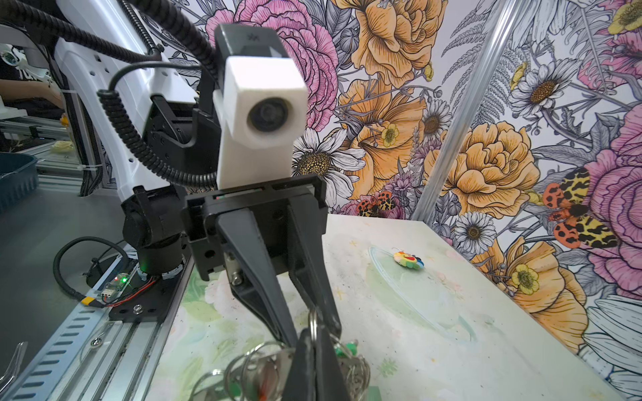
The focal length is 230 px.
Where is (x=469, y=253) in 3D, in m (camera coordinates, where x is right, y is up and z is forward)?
(0.477, -0.118, 0.688)

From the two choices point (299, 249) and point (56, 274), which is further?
point (56, 274)

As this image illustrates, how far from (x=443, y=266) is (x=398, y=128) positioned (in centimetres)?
40.5

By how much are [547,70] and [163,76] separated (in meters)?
0.792

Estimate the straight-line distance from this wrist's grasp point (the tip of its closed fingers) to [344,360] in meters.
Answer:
0.027

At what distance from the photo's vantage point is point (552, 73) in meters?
0.523

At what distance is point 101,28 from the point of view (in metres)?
0.253

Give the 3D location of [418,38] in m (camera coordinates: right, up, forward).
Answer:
(0.280, 0.438, 0.604)

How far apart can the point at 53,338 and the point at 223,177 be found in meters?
0.345

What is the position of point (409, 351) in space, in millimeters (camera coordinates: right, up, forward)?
(155, -211, 364)

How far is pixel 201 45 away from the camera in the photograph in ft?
0.328

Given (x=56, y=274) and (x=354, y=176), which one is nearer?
(x=56, y=274)

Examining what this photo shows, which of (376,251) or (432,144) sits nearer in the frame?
(376,251)

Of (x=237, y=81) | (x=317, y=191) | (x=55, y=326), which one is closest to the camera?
(x=237, y=81)

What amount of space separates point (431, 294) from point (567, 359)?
24.4 cm

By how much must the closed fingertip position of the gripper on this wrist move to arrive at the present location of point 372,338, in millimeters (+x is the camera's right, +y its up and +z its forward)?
(97, -143, 276)

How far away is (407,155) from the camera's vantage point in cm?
75.5

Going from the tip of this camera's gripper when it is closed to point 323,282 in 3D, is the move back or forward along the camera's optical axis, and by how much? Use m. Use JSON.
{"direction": "forward", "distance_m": 0.030}

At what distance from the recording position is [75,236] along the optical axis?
16.85 inches

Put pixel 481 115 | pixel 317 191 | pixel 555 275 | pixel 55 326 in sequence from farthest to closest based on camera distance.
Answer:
pixel 481 115, pixel 555 275, pixel 55 326, pixel 317 191

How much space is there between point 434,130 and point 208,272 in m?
0.794

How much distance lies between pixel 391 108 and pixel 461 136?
10.34 inches

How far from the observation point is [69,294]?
331 mm

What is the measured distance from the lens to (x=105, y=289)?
336 mm

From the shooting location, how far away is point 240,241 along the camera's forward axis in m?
0.127

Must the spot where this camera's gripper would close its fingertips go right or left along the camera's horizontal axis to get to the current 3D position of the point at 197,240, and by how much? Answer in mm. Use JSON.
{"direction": "left", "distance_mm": 78}

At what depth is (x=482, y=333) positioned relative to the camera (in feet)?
1.398
